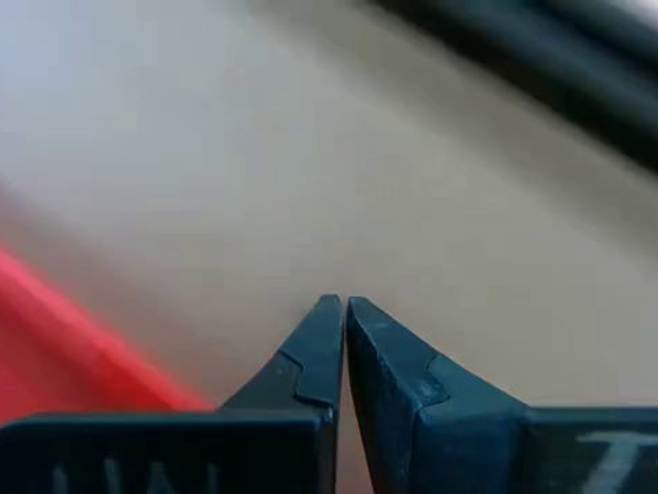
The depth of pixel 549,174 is 0.116 m.
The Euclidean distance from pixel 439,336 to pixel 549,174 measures 0.050 m.
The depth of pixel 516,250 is 0.116 m.
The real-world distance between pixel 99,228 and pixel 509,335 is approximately 0.114 m.
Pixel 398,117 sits 0.120 m from the camera.
